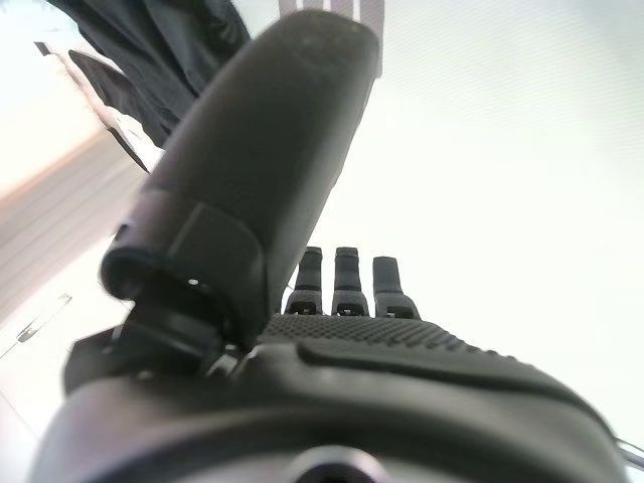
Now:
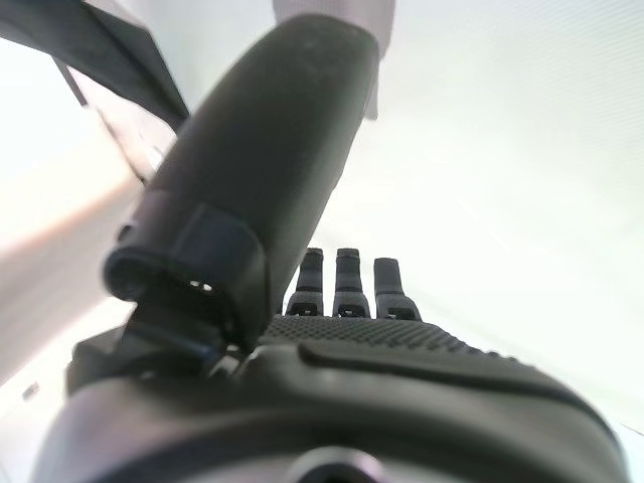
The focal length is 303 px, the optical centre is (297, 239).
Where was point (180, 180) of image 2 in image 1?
on the gripper
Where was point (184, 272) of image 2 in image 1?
on the gripper
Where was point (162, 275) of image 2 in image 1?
on the gripper
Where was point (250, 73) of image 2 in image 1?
on the gripper
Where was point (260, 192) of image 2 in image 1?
on the gripper
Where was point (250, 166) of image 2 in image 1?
on the gripper
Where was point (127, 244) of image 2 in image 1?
on the gripper
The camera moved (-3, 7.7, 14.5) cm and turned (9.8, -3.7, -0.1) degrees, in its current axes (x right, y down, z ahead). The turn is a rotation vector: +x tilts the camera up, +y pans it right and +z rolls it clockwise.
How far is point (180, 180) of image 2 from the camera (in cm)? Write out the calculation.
Same point in image 1: it moves with the camera, so can't triangulate
Estimated depth ≈ 5.9 cm
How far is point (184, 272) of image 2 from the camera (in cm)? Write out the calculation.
Same point in image 1: it moves with the camera, so can't triangulate
Estimated depth ≈ 5.2 cm
